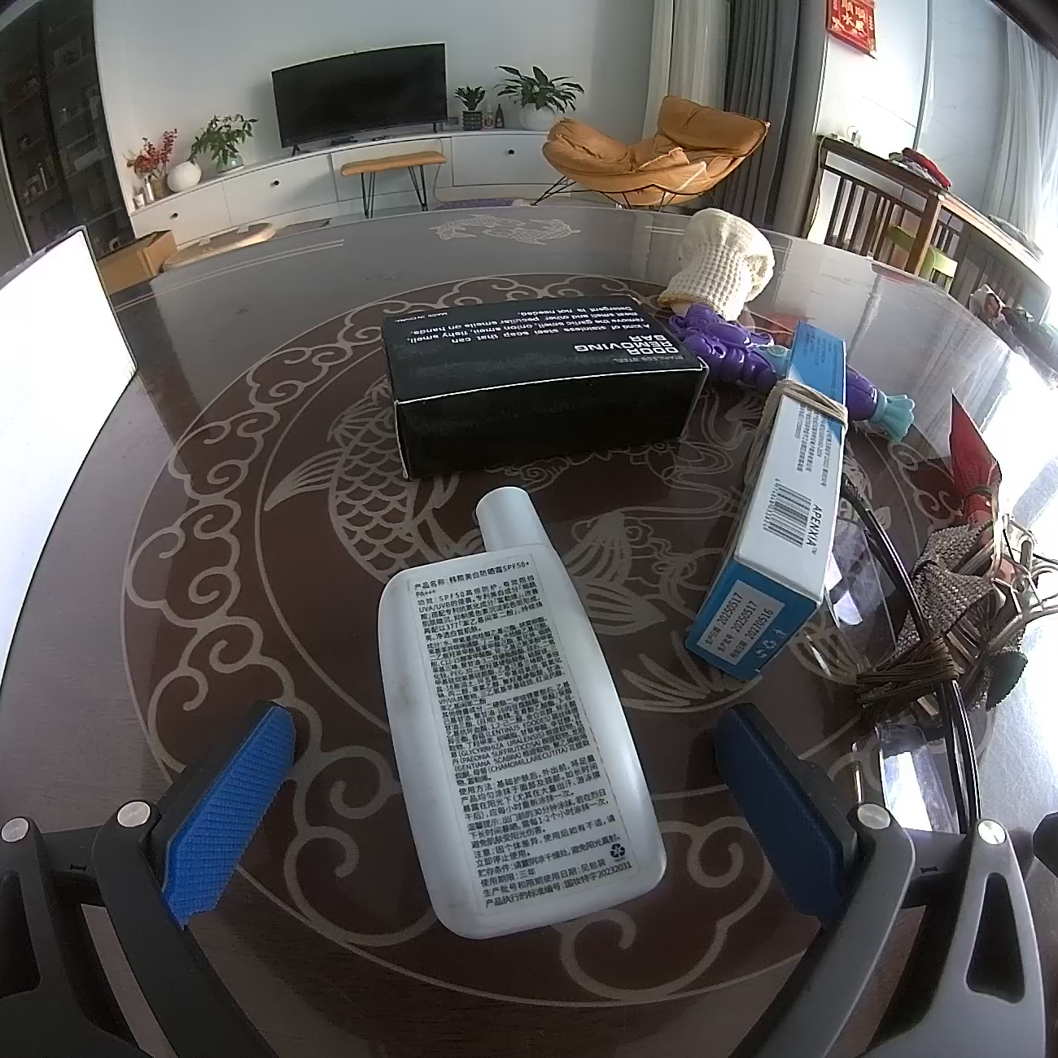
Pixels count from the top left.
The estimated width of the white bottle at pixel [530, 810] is 5.0 centimetres.
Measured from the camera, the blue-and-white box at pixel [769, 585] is 9.6 centimetres away.
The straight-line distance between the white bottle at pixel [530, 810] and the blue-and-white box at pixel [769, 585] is 6.8 centimetres.
